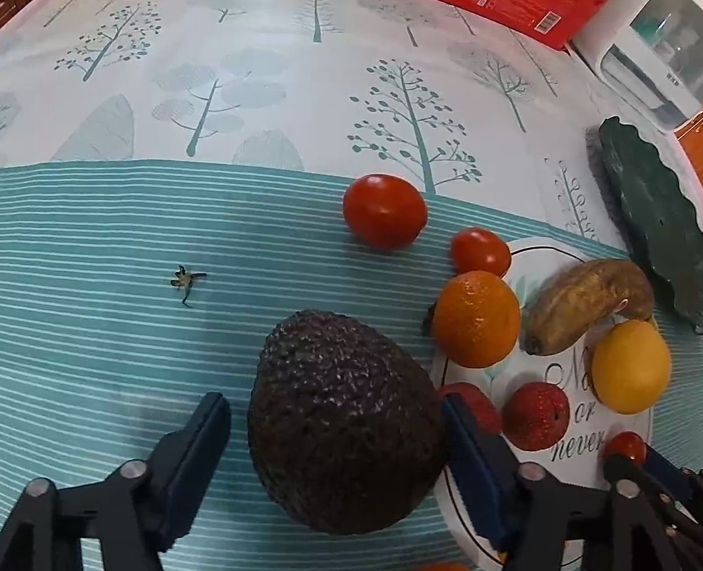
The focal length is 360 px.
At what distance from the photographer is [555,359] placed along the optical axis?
0.173 meters

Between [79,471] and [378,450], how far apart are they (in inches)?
4.79

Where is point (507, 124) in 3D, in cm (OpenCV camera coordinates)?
(12.2, -12.5, 23.9)

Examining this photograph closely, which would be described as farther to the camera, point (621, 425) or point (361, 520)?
point (621, 425)

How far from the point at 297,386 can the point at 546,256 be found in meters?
0.180

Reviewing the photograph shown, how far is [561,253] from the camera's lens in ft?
0.667

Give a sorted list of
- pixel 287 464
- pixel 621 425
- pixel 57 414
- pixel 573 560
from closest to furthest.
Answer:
pixel 287 464 → pixel 57 414 → pixel 573 560 → pixel 621 425

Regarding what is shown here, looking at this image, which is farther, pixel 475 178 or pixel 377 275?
pixel 475 178

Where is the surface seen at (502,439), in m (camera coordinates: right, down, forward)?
(0.042, 0.042, 0.086)

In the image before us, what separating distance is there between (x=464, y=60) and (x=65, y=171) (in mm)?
315

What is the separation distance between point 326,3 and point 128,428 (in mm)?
352

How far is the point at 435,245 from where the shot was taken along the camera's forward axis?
0.176 metres

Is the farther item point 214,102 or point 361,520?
point 214,102

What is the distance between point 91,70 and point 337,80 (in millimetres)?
177

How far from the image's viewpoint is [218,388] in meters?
0.126

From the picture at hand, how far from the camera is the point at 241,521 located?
0.110 meters

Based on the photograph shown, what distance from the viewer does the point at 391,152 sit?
19.2cm

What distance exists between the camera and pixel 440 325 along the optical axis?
0.137m

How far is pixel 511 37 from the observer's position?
33.2cm

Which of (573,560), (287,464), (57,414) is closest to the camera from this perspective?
(287,464)

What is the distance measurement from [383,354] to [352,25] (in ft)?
0.910

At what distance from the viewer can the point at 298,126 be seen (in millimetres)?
183

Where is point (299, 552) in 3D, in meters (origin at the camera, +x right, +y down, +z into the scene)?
(-0.019, 0.105, 0.111)
